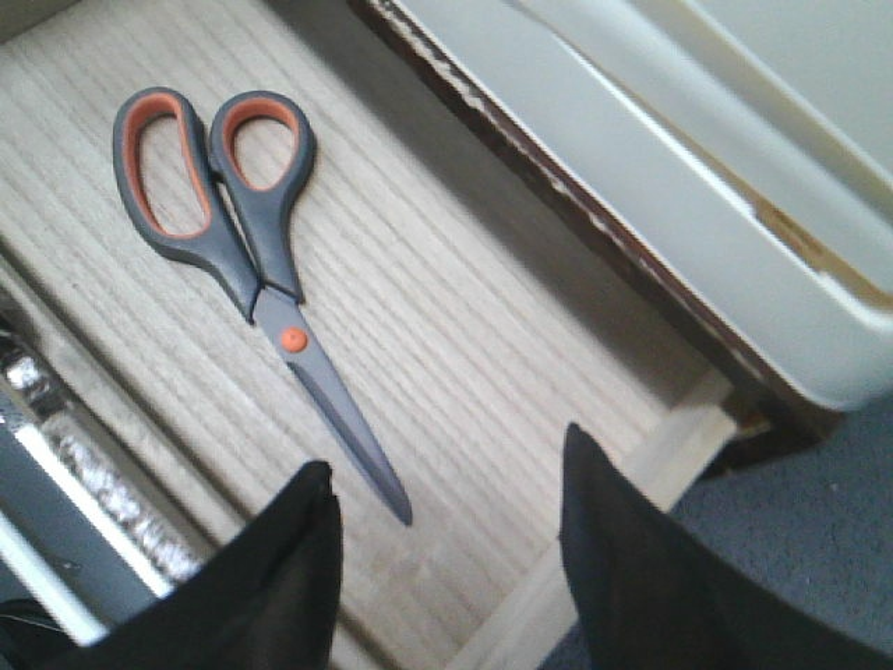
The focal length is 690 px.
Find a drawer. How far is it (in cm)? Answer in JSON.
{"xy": [476, 331], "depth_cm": 27.3}
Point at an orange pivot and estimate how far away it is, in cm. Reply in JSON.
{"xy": [293, 338], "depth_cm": 25.3}
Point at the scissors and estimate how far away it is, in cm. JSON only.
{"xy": [258, 275], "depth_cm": 26.1}
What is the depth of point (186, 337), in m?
0.250
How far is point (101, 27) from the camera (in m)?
0.291
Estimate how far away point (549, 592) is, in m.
0.219
